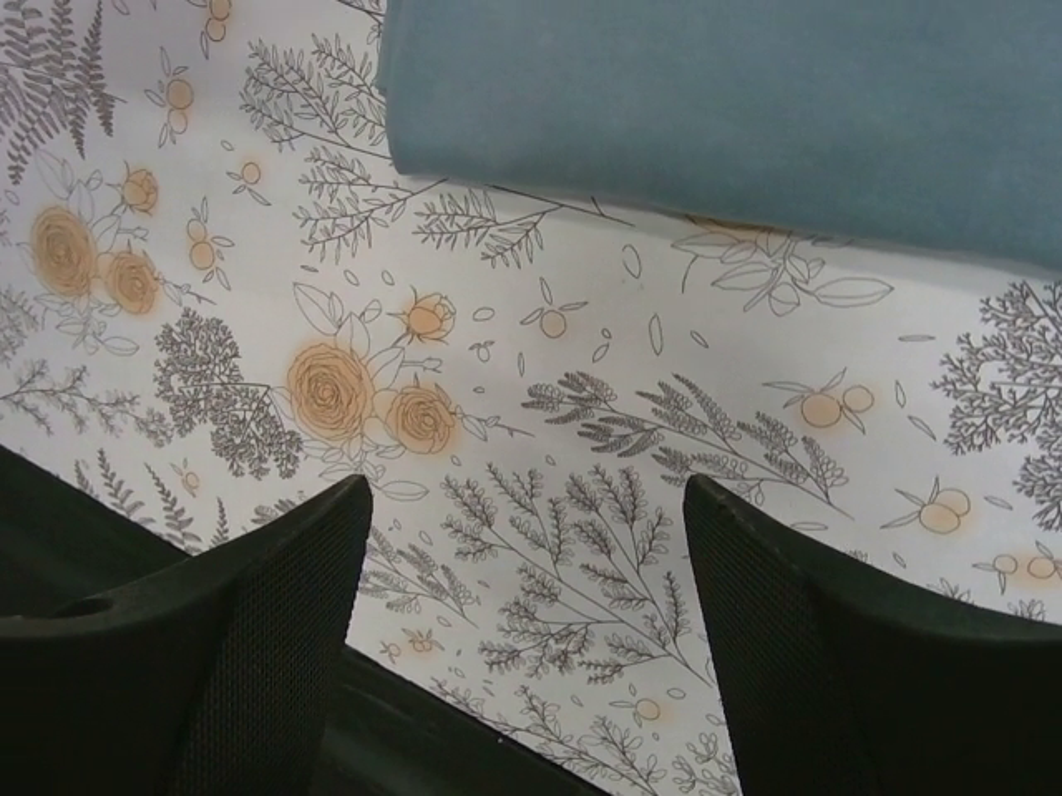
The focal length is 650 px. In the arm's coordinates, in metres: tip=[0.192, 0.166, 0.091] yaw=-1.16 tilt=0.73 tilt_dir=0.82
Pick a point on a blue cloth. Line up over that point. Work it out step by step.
Blue cloth: pixel (893, 120)
Spot straight below the gripper: (607, 415)
Gap right in the image ≈ 0.076 m
Gap up in the image ≈ 0.085 m
Image right, in the arm's axes = (cos(yaw), sin(yaw)) = (cos(-1.16), sin(-1.16)) = (0.399, -0.917)
Image up, in the arm's axes = (-sin(yaw), cos(yaw)) = (0.917, 0.399)
Move = gap right * image right + gap up * image up = 0.076 * (0.399, -0.917) + 0.085 * (0.917, 0.399) = (0.108, -0.036) m
Target = tip + move = (0.192, 0.166) + (0.108, -0.036) = (0.300, 0.130) m
Length of the move = sqrt(0.108^2 + (-0.036)^2) = 0.114 m
Already lined up (within 0.02 m)? 0.114 >= 0.02, so no
